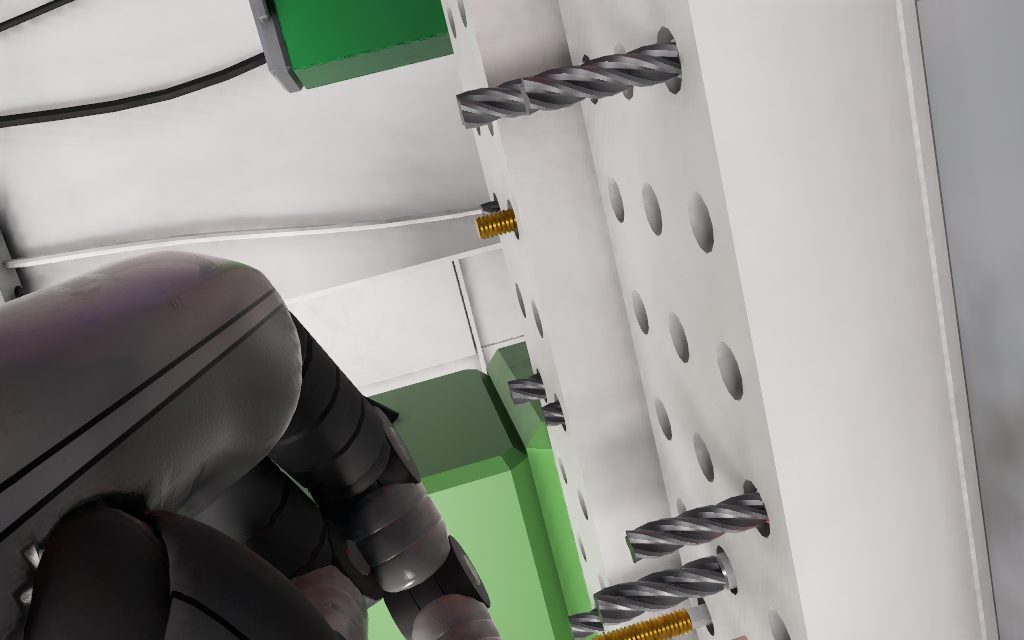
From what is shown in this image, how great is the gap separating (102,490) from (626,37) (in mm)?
154

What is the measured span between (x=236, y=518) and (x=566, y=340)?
0.128m

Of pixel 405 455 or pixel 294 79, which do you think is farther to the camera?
pixel 294 79

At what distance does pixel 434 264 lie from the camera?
43.83 inches

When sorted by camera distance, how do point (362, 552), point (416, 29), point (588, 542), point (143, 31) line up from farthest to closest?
point (143, 31) > point (416, 29) > point (588, 542) > point (362, 552)

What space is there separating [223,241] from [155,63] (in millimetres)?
209

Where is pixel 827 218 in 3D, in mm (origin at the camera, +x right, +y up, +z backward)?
(62, 20, -180)

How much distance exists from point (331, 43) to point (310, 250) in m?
0.554

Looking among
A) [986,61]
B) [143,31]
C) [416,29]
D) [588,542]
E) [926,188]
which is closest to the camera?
[986,61]

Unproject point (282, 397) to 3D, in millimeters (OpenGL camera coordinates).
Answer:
(-38, -13, -150)

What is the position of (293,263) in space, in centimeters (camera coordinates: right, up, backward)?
(-25.9, 6.7, -108.1)

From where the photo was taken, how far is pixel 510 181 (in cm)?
27.8

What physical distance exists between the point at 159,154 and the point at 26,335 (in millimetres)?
1005

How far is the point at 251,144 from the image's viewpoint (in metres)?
1.047

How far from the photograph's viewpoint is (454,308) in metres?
1.842

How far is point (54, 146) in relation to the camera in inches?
39.97

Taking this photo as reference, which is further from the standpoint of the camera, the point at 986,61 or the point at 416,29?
the point at 416,29

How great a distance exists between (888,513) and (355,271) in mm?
943

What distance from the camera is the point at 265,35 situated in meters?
0.544

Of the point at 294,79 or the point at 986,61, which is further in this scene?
the point at 294,79

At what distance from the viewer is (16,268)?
1035mm

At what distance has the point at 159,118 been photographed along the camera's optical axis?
1026 millimetres

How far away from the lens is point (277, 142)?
1051 millimetres
